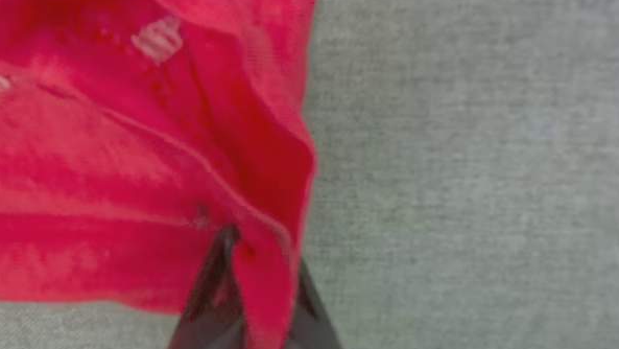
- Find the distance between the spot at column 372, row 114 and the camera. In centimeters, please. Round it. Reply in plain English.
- Close to 11 cm.
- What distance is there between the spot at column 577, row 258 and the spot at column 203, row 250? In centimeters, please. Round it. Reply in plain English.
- ~8 cm
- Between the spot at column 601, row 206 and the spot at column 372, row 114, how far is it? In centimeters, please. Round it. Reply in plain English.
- It's about 5 cm.
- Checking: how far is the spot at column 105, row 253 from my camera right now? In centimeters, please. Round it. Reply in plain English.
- The depth is 11 cm.
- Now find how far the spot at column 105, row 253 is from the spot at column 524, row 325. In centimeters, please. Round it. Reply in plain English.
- That's roughly 9 cm.
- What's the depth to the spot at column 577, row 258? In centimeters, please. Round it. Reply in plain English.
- Estimated at 12 cm.
